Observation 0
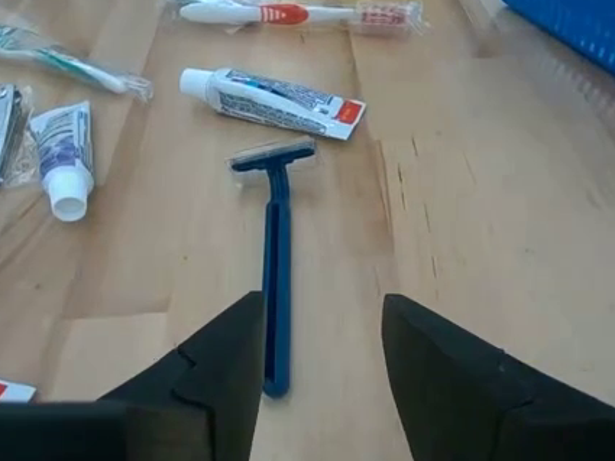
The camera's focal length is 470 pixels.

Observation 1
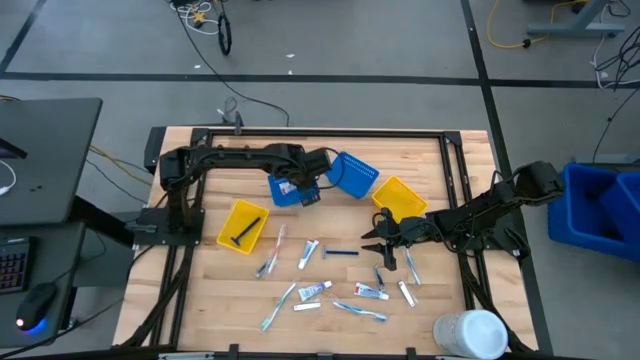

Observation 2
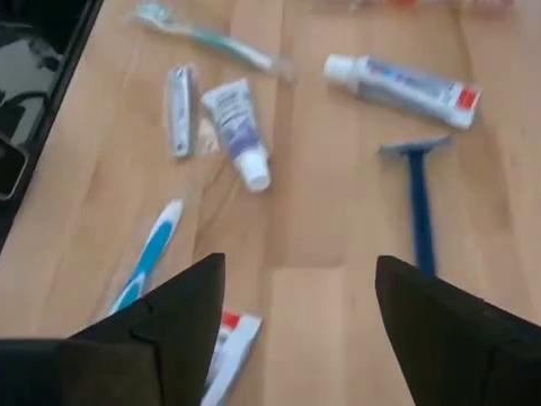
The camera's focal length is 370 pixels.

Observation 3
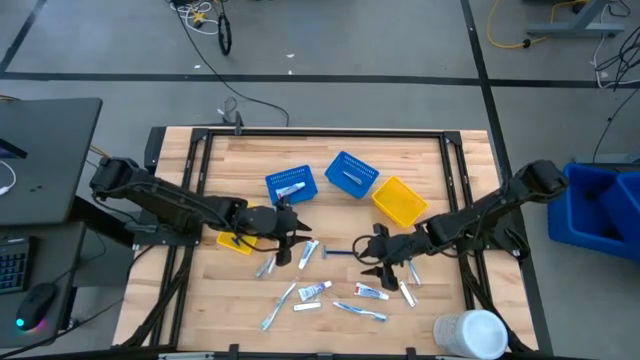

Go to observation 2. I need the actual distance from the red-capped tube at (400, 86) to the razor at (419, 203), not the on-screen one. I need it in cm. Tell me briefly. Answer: Roughly 8.1 cm.
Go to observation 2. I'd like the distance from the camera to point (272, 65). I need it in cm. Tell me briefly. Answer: About 28.6 cm from the camera.
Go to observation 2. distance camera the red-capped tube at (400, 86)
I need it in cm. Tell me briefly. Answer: Close to 23.6 cm.
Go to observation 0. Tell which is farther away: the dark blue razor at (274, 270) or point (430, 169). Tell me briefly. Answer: Point (430, 169) sits farther back.
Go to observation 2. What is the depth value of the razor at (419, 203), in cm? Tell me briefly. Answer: Approximately 21.0 cm.
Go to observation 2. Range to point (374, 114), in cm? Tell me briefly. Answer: Depth: 25.0 cm.
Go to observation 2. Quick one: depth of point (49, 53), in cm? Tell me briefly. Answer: 35.9 cm from the camera.
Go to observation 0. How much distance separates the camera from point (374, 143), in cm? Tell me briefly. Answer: Its depth is about 23.9 cm.
